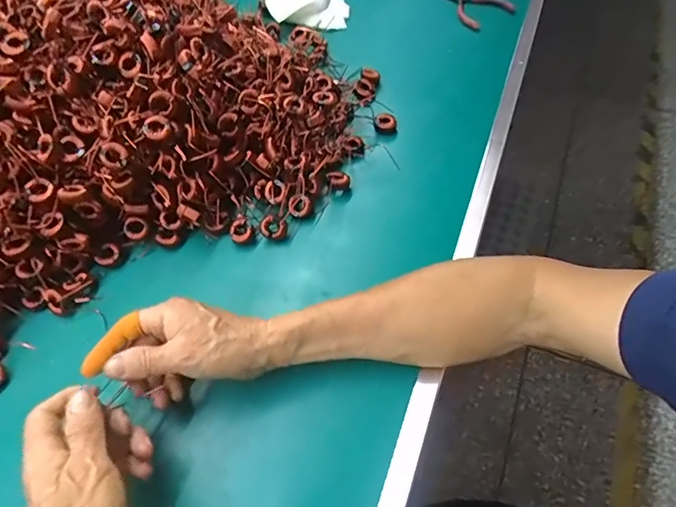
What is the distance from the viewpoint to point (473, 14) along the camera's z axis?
0.690 meters

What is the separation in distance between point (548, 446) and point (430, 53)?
32.67 inches

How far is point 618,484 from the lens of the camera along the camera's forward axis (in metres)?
0.985

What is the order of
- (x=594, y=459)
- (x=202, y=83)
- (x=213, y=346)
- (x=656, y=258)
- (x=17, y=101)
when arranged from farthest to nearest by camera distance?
(x=656, y=258) → (x=594, y=459) → (x=202, y=83) → (x=17, y=101) → (x=213, y=346)

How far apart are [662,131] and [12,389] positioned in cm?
173.6

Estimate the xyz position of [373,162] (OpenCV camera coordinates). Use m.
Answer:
(0.040, -0.103, 0.542)

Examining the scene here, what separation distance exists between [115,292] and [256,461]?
0.735ft

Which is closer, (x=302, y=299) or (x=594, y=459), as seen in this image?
(x=302, y=299)

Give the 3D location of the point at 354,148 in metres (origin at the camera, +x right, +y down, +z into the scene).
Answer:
(0.019, -0.122, 0.557)

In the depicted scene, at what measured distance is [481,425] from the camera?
106.0 cm

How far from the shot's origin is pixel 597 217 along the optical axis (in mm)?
1319

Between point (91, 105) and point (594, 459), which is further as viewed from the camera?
point (594, 459)

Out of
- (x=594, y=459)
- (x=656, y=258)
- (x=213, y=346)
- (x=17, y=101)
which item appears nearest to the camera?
(x=213, y=346)

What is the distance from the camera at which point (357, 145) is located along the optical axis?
563 millimetres

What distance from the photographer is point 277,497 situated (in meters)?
0.369

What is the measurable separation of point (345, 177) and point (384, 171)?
46mm

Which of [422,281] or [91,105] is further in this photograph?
[91,105]

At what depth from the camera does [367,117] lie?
22.45 inches

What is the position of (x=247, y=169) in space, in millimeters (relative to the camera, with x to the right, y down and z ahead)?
(-99, -92, 524)

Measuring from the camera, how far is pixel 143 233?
0.497 meters

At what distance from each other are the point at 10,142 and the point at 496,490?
1.004m

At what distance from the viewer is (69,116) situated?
44.6 cm

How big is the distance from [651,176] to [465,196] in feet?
2.947
